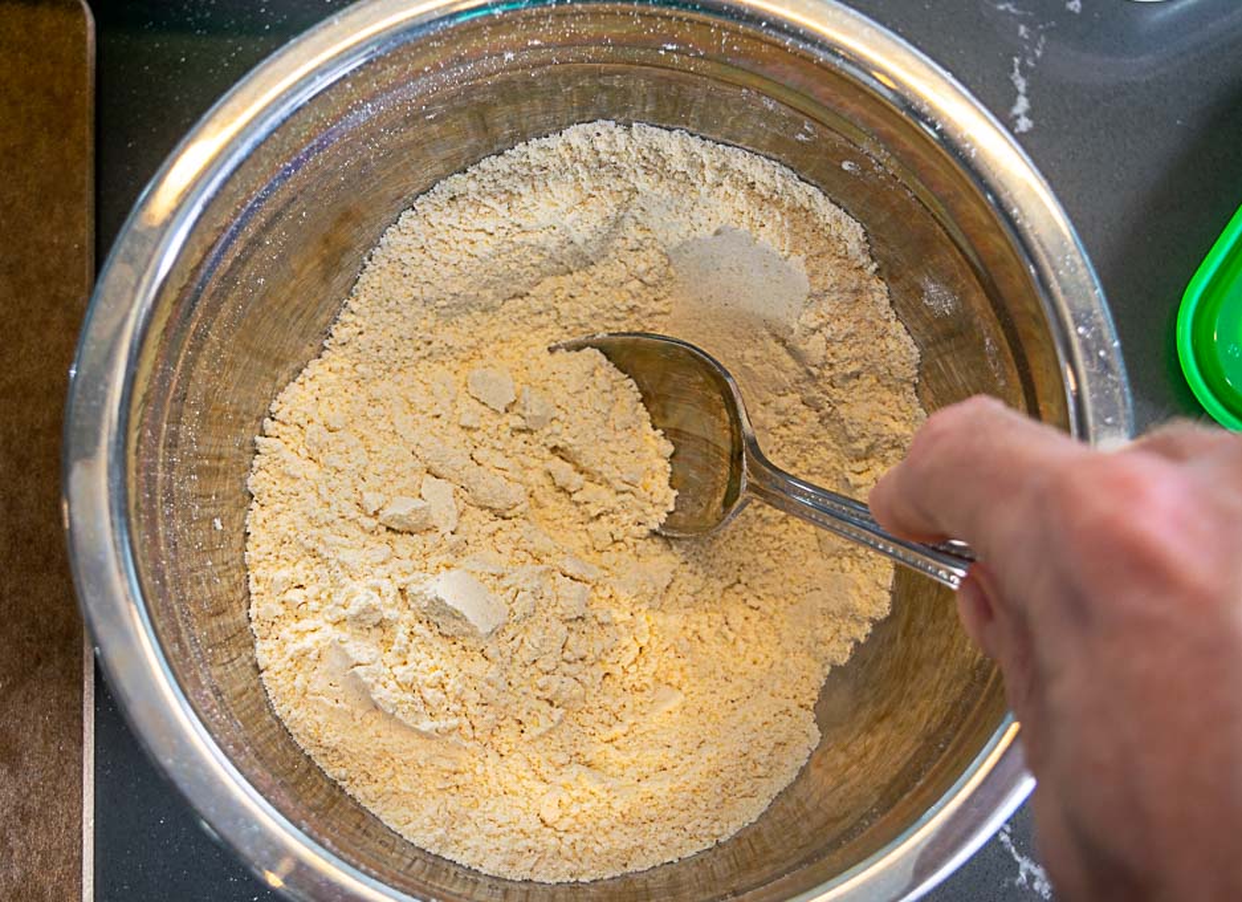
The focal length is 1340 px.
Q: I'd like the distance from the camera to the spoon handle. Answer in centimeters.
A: From the look of it, the spoon handle is 32.8 centimetres from the camera.
